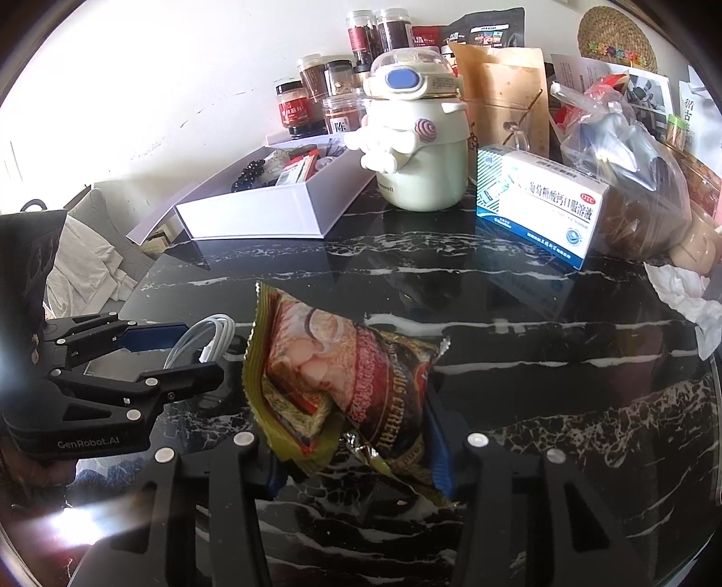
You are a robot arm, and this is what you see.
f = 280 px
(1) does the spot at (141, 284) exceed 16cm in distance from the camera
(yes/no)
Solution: yes
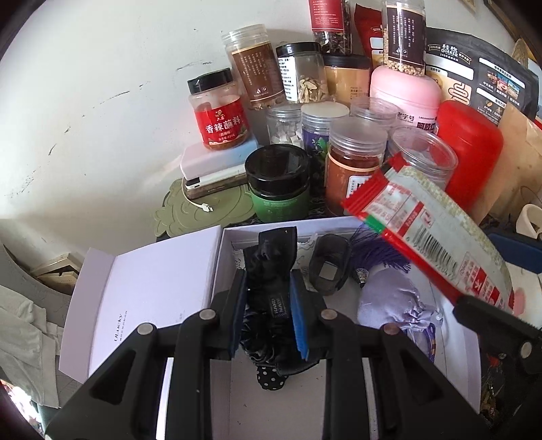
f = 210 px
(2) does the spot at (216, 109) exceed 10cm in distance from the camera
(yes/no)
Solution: yes
